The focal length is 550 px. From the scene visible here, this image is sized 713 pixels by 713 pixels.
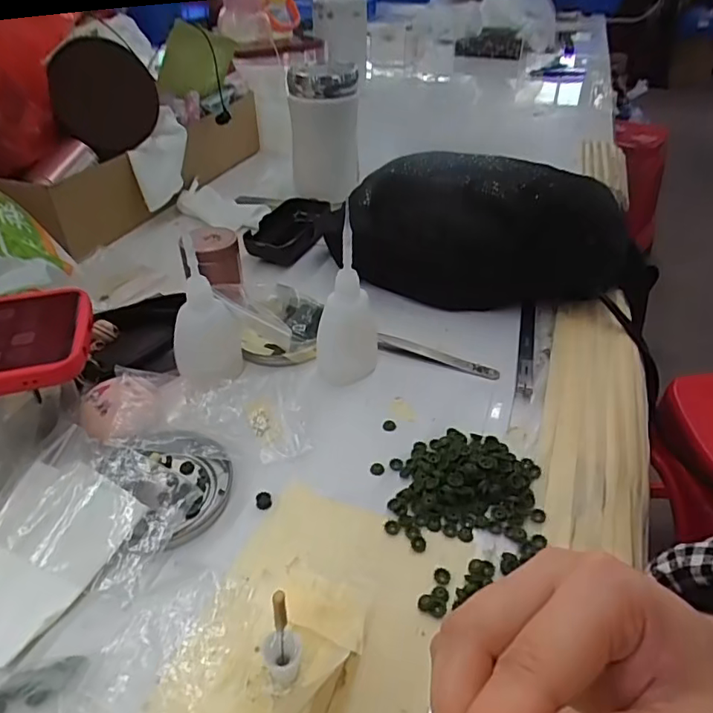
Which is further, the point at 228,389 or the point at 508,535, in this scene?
the point at 228,389

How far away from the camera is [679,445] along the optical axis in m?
0.781

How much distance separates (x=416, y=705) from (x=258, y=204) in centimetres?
50.1

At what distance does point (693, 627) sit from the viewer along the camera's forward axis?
0.556 ft

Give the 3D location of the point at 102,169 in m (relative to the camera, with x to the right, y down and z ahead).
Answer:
(-0.237, -0.175, 0.511)

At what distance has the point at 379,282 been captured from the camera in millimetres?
488

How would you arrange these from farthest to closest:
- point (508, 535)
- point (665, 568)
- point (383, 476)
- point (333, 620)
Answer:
1. point (383, 476)
2. point (508, 535)
3. point (665, 568)
4. point (333, 620)

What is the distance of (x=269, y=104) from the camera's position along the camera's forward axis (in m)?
0.794

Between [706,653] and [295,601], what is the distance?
146mm

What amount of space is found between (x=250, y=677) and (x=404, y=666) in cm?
7.2

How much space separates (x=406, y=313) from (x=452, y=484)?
0.183 metres

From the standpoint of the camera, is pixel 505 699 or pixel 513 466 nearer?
pixel 505 699

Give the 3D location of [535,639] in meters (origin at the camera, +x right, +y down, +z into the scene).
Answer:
(0.051, 0.081, 0.159)

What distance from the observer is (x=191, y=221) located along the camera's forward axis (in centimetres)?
60.1

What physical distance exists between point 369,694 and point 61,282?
0.337 metres

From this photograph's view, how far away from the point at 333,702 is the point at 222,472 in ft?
0.451

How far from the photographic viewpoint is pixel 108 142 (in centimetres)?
56.4

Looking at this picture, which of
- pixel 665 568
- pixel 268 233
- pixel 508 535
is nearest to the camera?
pixel 665 568

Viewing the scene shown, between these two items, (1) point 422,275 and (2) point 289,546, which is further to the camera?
(1) point 422,275

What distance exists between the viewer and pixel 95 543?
0.266m

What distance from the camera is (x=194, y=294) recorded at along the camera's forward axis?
1.158ft

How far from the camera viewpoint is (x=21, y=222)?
404 mm

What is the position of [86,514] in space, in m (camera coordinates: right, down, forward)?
(-0.132, 0.077, 0.270)
